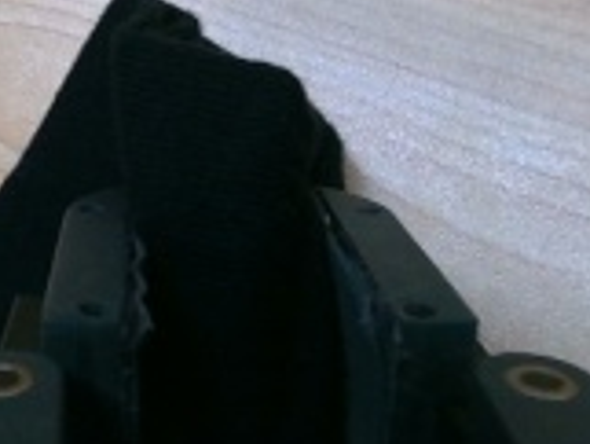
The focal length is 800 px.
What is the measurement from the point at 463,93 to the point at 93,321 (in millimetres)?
74

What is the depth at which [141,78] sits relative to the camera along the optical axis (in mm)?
96

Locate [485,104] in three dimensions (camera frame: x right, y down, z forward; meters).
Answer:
(0.027, -0.017, 0.124)

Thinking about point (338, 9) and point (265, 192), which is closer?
point (265, 192)

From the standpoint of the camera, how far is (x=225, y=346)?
0.092 m

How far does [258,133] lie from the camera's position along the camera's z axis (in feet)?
0.317

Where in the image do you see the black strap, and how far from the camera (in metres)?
(210,203), 0.094 metres

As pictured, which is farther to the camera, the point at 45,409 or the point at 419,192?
the point at 419,192

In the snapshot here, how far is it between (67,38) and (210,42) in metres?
0.032

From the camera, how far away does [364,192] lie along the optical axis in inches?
4.66

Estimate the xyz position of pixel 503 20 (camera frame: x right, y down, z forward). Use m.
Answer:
(0.030, -0.030, 0.125)

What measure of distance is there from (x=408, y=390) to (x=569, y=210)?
2.04 inches

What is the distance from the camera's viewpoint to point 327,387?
0.093 m

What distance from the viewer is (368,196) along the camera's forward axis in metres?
0.118

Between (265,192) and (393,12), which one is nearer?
(265,192)

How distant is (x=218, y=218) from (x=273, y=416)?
24mm

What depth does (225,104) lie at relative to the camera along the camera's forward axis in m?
0.096

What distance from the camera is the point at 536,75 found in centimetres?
12.3
